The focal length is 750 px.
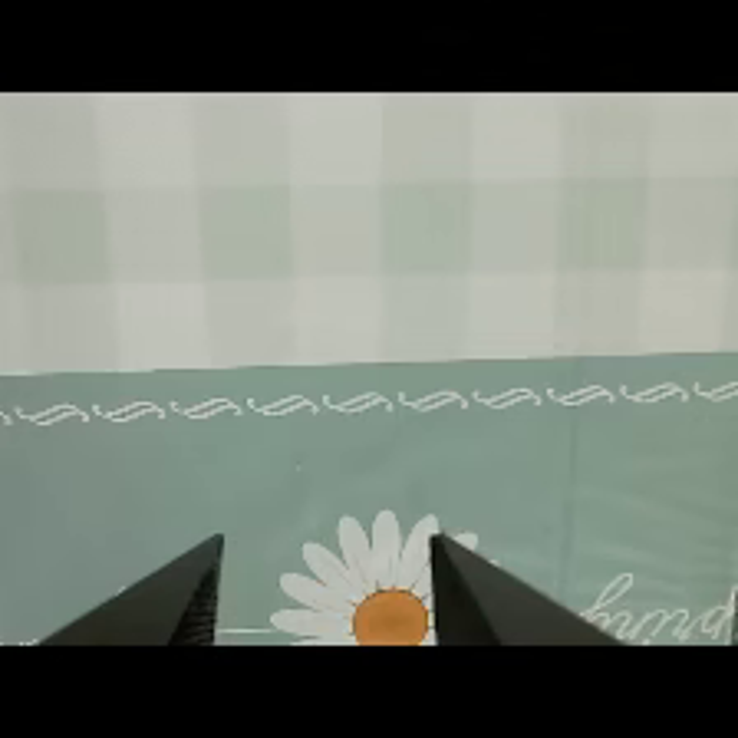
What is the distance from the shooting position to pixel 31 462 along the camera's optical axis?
0.359m

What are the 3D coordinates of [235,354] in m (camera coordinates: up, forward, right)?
(0.027, 0.351, -0.039)

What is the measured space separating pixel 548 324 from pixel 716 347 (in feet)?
0.272

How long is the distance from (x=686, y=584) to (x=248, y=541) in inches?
8.81

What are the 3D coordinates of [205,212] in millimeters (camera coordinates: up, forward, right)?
(88, 335, -50)

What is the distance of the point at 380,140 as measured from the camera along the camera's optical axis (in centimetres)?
33.0

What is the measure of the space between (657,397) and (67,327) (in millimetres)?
280

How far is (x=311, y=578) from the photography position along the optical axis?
14.85 inches

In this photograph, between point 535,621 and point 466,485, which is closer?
point 535,621

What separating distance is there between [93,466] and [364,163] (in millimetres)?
188

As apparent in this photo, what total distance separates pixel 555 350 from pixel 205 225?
0.172 m

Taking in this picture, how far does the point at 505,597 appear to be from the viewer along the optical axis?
15.3 cm

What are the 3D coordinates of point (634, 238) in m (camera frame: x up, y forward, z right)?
(0.079, 0.347, 0.144)

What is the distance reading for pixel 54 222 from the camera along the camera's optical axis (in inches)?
13.10

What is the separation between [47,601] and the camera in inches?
14.74

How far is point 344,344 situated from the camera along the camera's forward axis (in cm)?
35.2

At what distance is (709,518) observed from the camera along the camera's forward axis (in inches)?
14.93

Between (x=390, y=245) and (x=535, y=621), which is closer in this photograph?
(x=535, y=621)

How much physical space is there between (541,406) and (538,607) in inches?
8.95

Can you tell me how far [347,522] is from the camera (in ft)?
1.217
